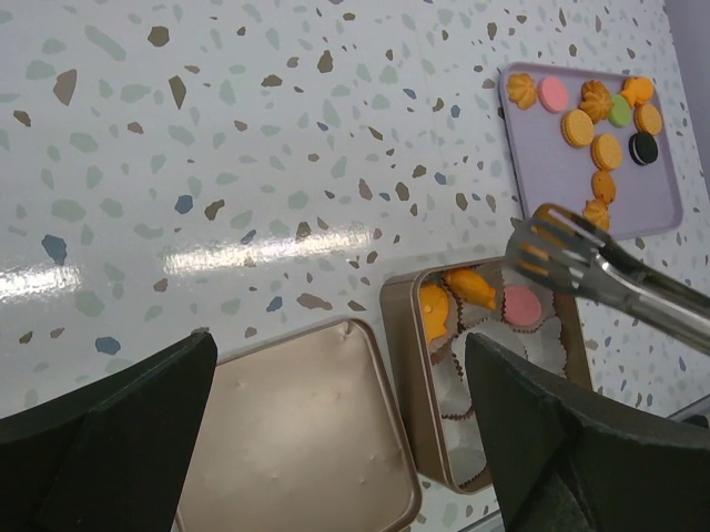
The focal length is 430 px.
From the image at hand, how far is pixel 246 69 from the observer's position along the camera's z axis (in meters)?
0.362

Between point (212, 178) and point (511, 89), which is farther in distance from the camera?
point (511, 89)

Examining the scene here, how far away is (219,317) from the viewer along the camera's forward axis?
32.8 cm

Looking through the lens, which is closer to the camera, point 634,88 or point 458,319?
point 458,319

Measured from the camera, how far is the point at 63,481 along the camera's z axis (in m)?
0.071

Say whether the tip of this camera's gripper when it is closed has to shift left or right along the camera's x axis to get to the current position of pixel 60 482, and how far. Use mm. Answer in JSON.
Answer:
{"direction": "left", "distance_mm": 42}

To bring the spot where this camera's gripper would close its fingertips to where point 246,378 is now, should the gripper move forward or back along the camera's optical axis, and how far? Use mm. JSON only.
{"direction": "forward", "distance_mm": 181}

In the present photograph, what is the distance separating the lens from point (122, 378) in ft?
0.324

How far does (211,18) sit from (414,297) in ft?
0.931

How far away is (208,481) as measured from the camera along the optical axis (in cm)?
30.9

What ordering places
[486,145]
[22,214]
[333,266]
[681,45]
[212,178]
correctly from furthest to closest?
[681,45] > [486,145] > [333,266] > [212,178] > [22,214]

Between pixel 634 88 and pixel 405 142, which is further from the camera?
pixel 634 88

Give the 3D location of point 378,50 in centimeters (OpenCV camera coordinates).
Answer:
(1.6, -21.6, 42.4)

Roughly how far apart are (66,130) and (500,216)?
1.304 ft

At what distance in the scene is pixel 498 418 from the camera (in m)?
0.113

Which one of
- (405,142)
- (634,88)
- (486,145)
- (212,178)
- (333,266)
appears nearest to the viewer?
(212,178)

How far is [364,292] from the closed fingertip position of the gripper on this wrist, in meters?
0.236

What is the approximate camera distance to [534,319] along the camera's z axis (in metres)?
0.434

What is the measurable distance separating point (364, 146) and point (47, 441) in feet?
1.206

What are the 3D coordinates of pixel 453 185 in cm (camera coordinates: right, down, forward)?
(9.3, -8.6, 44.4)

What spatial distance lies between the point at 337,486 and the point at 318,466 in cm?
2.4

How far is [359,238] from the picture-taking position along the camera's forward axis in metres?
0.389

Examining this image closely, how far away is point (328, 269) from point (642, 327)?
43.8cm

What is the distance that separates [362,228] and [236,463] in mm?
216

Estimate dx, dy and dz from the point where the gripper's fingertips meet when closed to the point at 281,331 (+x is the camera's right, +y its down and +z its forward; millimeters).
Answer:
(-57, 26, 199)

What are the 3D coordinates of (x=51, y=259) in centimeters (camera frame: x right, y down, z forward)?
(-20.7, -0.6, 28.5)

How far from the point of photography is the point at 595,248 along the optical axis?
0.890 ft
